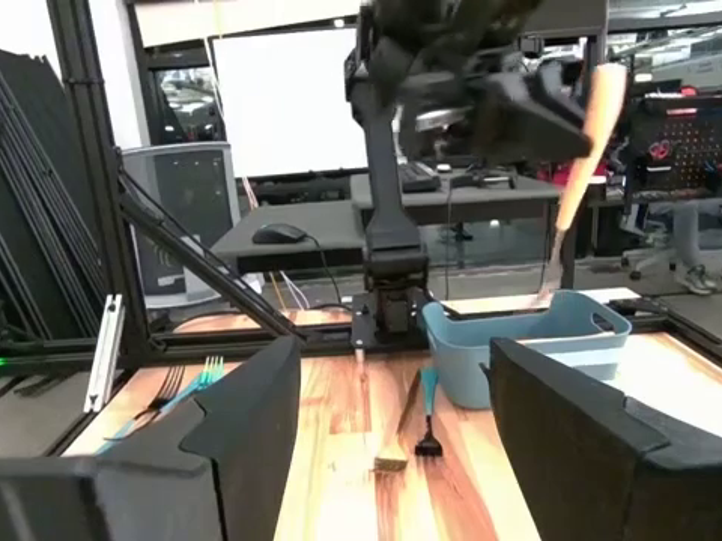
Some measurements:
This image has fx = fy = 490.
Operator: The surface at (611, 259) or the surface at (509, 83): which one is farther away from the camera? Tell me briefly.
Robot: The surface at (611, 259), I'd say.
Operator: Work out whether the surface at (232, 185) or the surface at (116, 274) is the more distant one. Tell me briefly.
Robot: I think the surface at (232, 185).
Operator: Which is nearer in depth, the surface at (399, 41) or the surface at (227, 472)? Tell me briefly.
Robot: The surface at (227, 472).
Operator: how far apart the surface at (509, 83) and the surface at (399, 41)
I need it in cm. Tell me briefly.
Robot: 11.6 cm
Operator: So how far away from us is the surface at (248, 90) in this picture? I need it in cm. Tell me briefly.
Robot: 321.9 cm, roughly.
